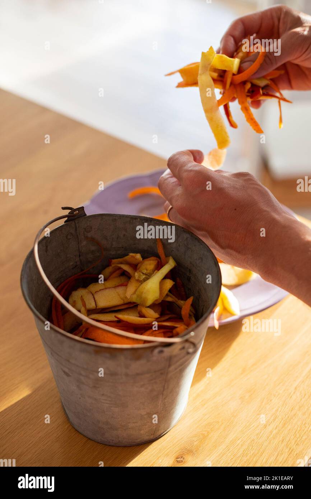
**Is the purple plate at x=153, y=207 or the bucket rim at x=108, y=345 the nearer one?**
bucket rim

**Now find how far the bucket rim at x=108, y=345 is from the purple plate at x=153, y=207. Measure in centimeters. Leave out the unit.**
41

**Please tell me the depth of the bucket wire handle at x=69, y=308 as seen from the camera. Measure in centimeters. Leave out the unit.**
59

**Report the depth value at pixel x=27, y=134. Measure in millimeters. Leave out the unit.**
1114

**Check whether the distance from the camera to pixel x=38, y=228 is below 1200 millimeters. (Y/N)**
Y

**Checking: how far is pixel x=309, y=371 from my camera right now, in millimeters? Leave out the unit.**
769

